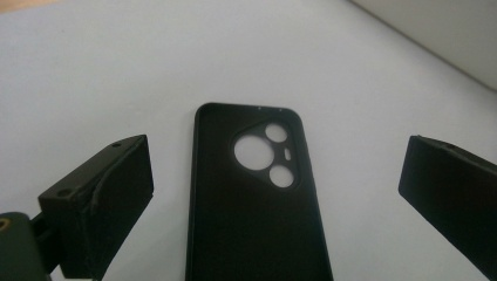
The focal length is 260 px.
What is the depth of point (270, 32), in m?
0.268
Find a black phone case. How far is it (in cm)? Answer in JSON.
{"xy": [256, 234], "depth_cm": 15.0}
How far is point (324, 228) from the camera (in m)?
0.163
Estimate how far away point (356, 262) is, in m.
0.156
